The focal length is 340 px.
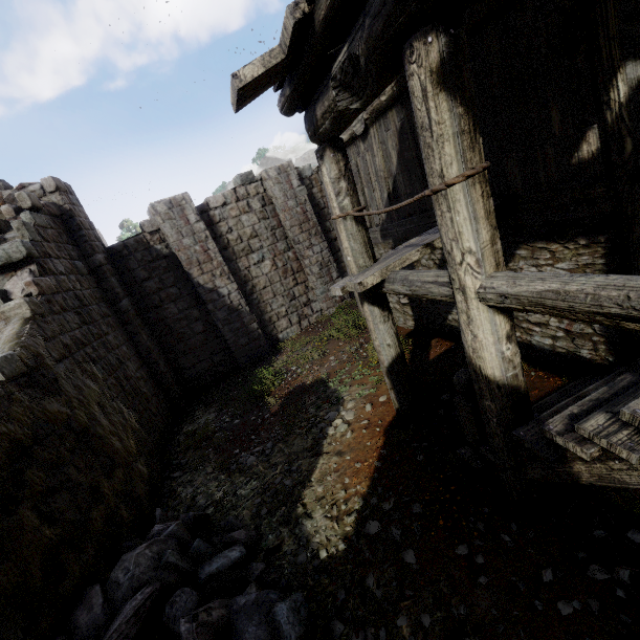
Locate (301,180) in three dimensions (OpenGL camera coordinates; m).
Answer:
(-0.77, 5.71, -13.79)

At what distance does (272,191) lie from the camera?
12.8 m

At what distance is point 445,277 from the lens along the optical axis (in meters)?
3.21

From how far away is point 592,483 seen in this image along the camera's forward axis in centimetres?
251

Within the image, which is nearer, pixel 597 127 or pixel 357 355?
pixel 597 127

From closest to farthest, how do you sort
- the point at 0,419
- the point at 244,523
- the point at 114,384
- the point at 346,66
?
the point at 346,66, the point at 0,419, the point at 244,523, the point at 114,384

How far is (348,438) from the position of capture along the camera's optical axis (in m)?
5.95

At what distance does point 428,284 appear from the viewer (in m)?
3.43

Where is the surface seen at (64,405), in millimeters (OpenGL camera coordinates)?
(-4194, -1410, -5482)

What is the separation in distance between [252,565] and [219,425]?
4.81 metres

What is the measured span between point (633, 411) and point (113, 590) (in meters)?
5.38

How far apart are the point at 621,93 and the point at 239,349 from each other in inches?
451

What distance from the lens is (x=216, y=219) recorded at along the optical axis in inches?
480

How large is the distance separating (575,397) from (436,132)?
8.69 ft

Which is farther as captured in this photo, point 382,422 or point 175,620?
point 382,422

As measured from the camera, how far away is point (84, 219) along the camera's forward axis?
991cm

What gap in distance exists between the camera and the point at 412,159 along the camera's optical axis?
6320 mm

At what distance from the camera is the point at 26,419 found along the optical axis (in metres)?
4.54

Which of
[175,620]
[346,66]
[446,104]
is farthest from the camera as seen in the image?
[175,620]

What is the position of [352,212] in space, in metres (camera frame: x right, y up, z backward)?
(0.45, 1.48, -4.62)

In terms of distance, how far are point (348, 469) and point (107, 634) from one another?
330 centimetres

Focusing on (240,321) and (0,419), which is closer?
(0,419)

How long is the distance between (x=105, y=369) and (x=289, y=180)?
933cm
